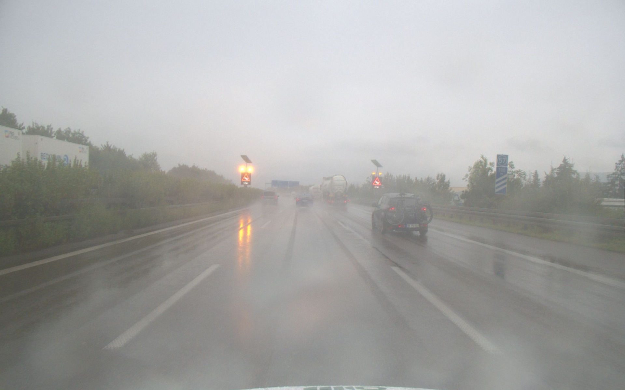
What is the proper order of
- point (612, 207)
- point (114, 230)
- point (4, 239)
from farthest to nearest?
point (612, 207)
point (114, 230)
point (4, 239)

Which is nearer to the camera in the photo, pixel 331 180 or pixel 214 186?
pixel 214 186

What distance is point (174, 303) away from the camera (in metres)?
7.22

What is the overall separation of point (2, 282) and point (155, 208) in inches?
466

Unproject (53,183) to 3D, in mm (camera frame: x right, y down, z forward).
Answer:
(-6725, -215, 13394)

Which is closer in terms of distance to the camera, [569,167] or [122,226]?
[122,226]

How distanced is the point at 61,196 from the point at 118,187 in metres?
6.55

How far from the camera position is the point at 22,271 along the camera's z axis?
9.99 meters

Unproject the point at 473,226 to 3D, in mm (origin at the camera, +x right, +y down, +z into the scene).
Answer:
(9035, 1919, 30448)

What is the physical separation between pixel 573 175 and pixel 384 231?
1559 cm

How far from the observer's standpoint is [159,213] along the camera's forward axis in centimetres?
2346

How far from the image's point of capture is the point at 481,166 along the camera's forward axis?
1194 inches

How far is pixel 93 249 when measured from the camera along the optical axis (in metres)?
13.9

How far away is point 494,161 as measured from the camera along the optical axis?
30.1 metres

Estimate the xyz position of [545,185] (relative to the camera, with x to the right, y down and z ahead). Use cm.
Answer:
(1274, -33, 2936)

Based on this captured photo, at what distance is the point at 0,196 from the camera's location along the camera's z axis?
11.0 m

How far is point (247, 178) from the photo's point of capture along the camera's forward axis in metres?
76.5

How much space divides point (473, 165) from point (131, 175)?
1913 cm

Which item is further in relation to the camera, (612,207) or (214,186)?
(214,186)

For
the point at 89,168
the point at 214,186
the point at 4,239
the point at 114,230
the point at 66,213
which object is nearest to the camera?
the point at 4,239

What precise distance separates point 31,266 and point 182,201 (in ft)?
57.5

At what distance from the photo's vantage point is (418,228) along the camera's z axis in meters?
18.7

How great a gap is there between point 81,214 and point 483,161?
22433mm
